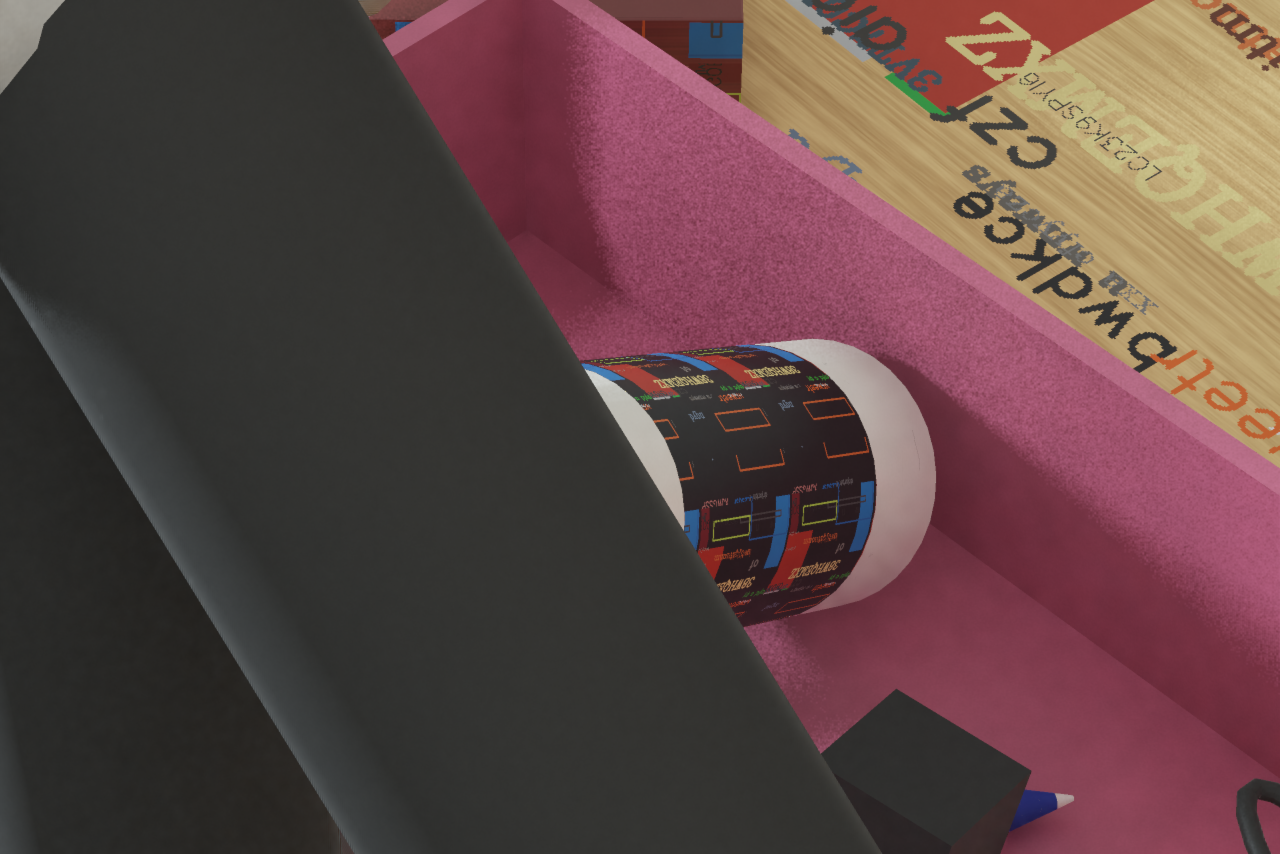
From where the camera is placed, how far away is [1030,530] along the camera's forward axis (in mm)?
1245

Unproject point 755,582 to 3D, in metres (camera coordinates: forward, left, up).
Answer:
(1.144, -0.035, -0.047)

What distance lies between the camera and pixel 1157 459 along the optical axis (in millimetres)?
1174

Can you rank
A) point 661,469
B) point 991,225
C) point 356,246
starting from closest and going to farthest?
point 356,246 → point 661,469 → point 991,225

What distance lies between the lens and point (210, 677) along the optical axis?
1.955 feet

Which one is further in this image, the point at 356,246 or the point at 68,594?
the point at 68,594

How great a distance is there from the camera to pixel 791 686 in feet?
4.06

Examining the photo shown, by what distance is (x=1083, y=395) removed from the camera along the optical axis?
118.6 centimetres

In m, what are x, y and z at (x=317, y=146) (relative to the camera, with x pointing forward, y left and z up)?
(0.492, 0.042, 0.036)

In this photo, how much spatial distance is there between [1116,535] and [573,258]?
0.841 ft

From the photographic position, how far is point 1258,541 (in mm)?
1157

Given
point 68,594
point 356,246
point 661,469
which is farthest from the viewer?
point 661,469

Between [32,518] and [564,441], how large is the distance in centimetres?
10.5

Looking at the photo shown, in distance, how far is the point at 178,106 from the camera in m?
0.49

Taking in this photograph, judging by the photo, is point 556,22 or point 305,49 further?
point 556,22

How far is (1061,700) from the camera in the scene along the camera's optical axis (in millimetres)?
1235

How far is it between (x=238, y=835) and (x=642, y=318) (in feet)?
2.44

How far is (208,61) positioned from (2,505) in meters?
0.10

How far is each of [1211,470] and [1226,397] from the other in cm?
18.2

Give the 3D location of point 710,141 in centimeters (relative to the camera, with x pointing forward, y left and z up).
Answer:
(126.8, -2.3, 9.5)

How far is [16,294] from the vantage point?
51.2 centimetres
